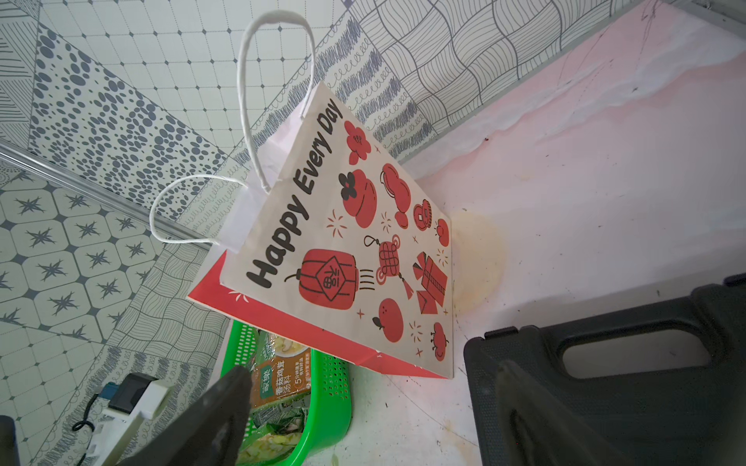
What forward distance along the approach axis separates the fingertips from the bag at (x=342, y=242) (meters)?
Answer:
0.137 meters
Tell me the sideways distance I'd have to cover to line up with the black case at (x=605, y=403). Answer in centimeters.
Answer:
15.2 centimeters right
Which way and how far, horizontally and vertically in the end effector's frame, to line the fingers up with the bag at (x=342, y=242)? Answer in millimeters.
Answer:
25 millimeters left and 25 millimeters down
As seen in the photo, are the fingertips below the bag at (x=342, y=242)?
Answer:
yes
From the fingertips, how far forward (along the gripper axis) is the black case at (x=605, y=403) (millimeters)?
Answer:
43 millimeters
